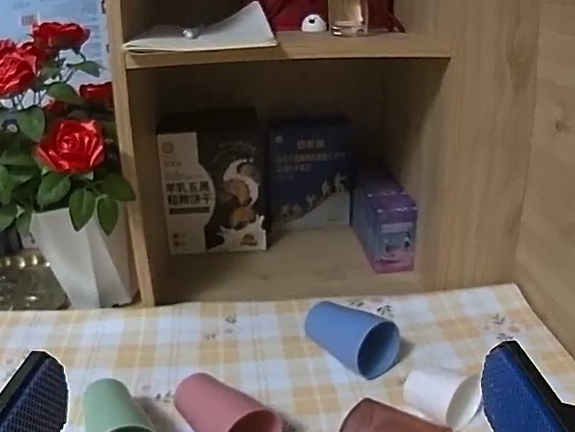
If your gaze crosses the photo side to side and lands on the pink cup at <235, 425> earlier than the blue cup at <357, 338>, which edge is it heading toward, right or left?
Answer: right
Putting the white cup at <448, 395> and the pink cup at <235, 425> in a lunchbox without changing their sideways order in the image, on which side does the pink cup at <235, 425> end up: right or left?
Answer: left
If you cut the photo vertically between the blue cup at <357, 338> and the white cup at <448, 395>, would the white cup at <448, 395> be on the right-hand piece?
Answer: yes
